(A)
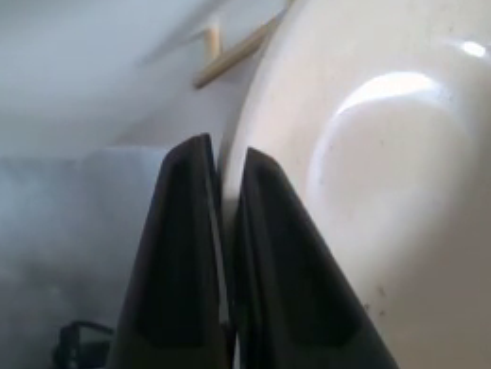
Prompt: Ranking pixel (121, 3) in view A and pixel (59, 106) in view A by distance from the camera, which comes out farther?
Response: Pixel (59, 106) in view A

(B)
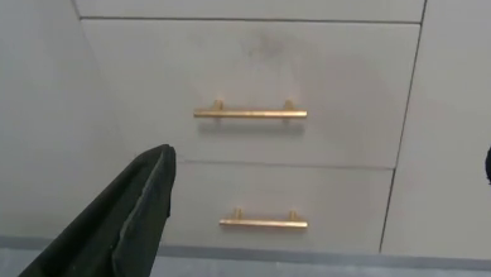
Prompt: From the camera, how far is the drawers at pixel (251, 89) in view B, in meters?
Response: About 0.551 m

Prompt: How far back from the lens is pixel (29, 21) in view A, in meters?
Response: About 0.315 m

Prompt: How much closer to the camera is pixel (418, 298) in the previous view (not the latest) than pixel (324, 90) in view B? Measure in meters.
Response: 0.351 m

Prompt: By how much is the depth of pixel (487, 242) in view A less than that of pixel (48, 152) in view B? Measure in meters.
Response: 0.526 m

